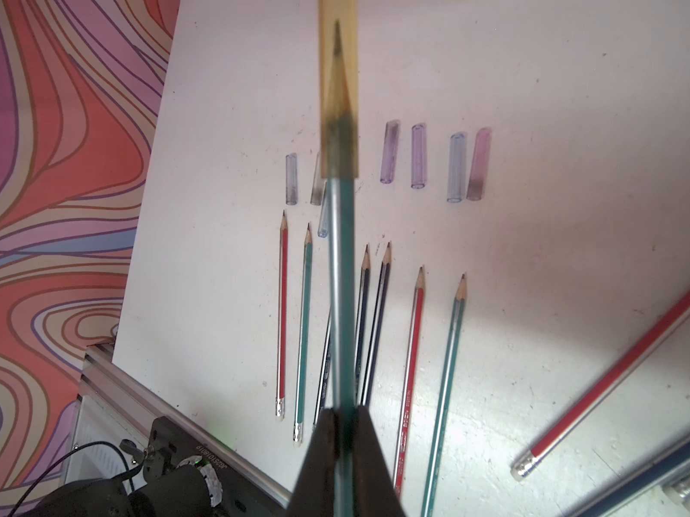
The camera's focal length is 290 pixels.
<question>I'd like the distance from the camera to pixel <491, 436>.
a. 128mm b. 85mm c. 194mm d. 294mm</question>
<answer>c</answer>
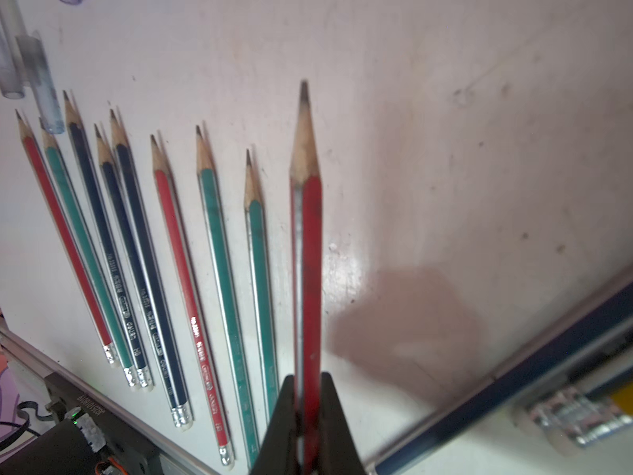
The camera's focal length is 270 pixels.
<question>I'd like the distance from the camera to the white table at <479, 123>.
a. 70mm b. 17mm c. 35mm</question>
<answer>a</answer>
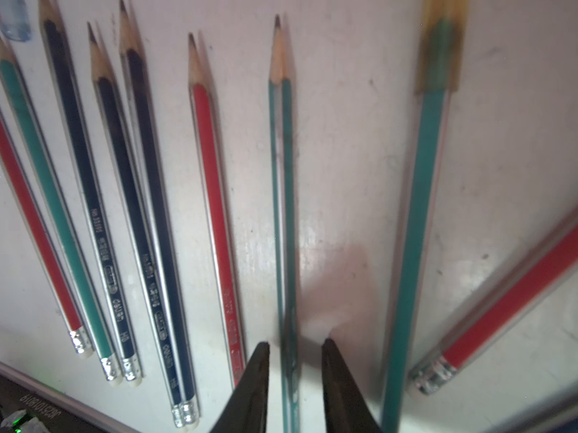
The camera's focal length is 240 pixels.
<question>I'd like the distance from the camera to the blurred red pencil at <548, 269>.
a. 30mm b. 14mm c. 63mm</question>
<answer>c</answer>
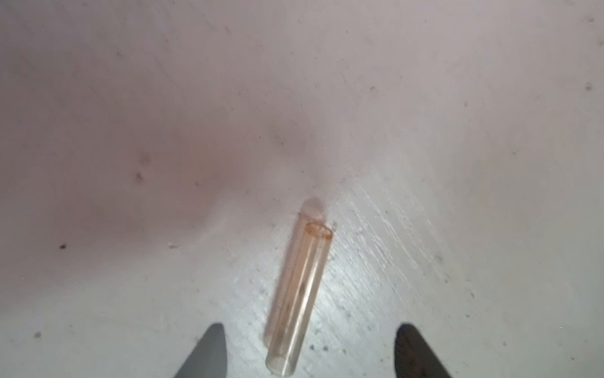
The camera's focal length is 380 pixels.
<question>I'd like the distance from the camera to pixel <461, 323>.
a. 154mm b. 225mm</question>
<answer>a</answer>
